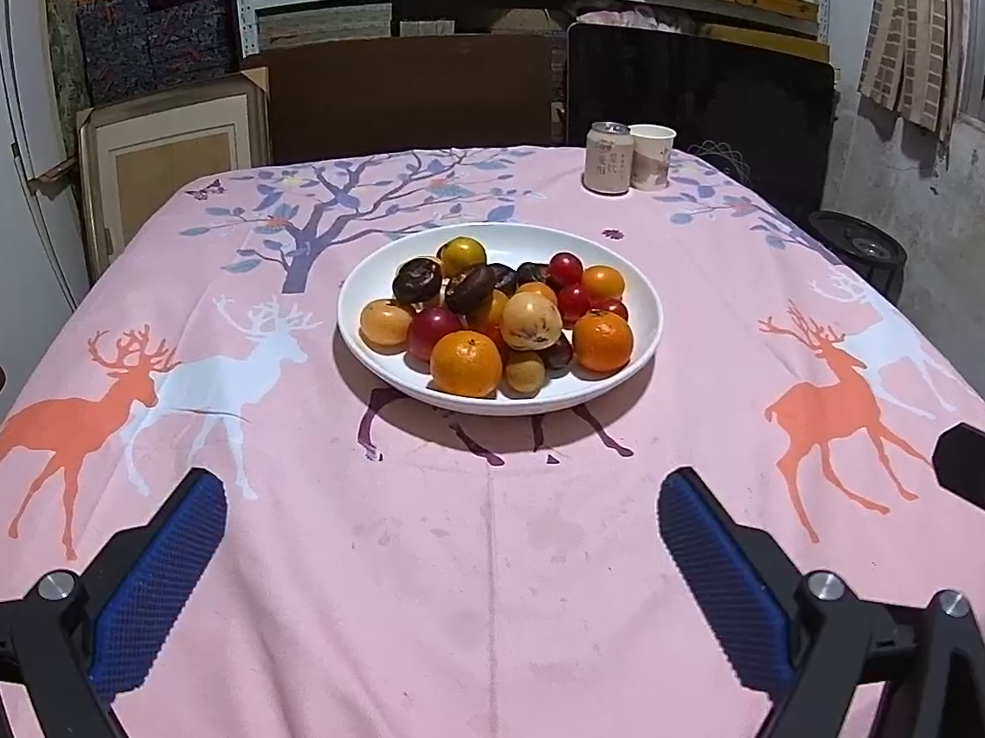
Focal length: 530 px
**A pointer held at the large orange near (465, 360) should indicate the paper cup. Which way in the image does it aim horizontally, left or right?**
right

**Which of the image's two halves, right or left, should you print if you want the paper cup out of the print?**
left

**If pixels are streamed from the bottom row upward, does the paper cup arrive after the large orange near (465, 360)?**
yes

